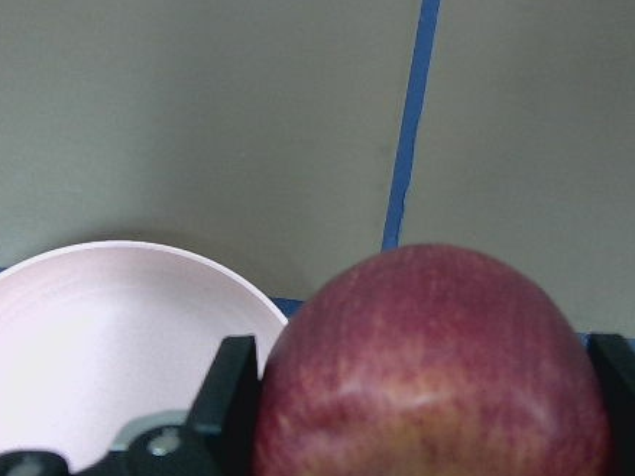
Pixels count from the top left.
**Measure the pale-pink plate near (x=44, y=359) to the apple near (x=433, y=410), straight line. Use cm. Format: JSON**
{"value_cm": 28.8}

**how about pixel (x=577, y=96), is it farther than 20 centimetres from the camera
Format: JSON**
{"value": true}

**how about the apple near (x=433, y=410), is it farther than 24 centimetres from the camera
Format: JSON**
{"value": false}

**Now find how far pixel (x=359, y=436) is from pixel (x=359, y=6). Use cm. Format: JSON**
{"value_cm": 28.3}

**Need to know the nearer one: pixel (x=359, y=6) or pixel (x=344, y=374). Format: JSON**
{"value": "pixel (x=344, y=374)"}

